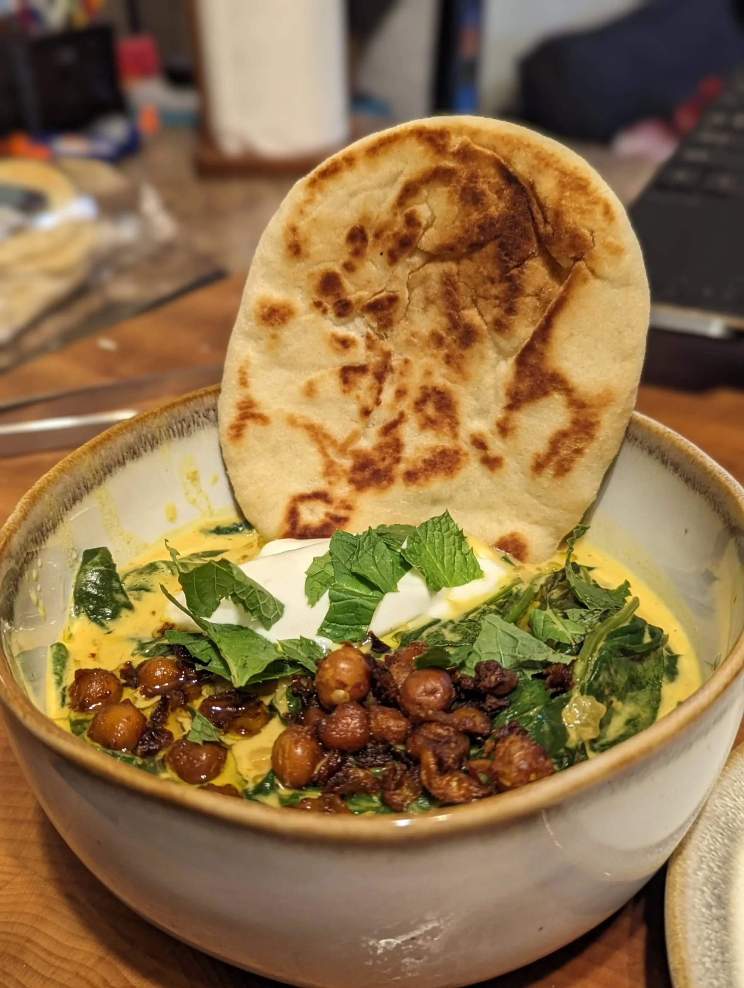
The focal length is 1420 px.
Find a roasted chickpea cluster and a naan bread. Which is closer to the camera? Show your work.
Roasted chickpea cluster: at (326, 729), depth ≈ 30.8 cm
Naan bread: at (437, 338), depth ≈ 36.9 cm
Comparison: 30.8 < 36.9
Answer: roasted chickpea cluster
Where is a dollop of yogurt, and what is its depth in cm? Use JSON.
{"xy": [308, 618], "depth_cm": 34.8}
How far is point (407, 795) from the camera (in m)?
0.29
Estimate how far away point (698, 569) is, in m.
0.35
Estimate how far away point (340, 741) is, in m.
0.31
